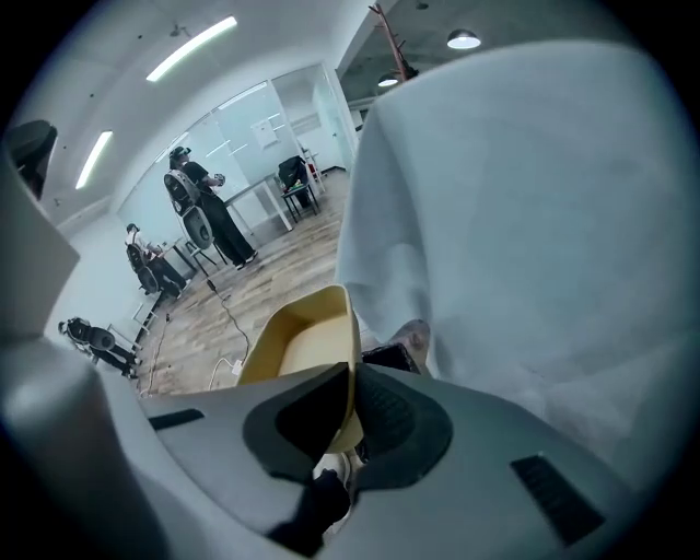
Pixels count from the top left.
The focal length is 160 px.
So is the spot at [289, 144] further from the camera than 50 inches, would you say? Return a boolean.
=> True
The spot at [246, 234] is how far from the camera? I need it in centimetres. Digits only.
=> 277.2
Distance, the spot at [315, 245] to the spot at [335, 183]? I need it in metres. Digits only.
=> 2.558
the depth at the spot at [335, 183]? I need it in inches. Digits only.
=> 132.1
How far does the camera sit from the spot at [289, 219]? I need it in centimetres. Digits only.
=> 247.2
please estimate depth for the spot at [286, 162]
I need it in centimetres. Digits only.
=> 196.7
